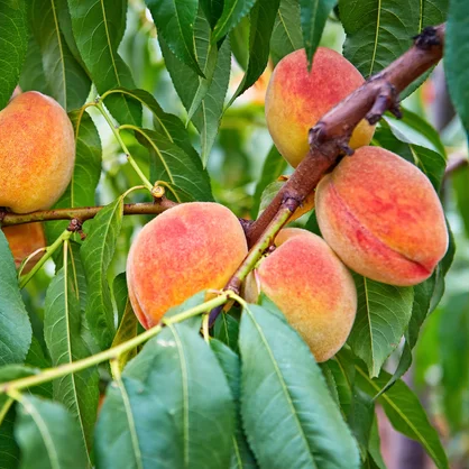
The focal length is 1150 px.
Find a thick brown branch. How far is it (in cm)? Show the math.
Location: (348, 119)
Edges: (247, 233), (444, 25)
Apparent size = √((444 - 247)² + (233 - 25)²) = 286 px
Real size ≈ 14.1 cm
Distance from the camera = focal length × real size / apparent size = 1150 × 14.1 / 286 = 56.7 cm
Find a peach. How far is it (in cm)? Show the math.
Location: (382, 217)
Edges: (339, 163), (430, 274)
Apparent size = √((430 - 339)² + (274 - 163)²) = 144 px
Real size ≈ 7.2 cm
Distance from the camera = focal length × real size / apparent size = 1150 × 7.2 / 144 = 57.5 cm
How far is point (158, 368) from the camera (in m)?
0.511
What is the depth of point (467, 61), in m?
0.503
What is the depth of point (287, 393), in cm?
51.4
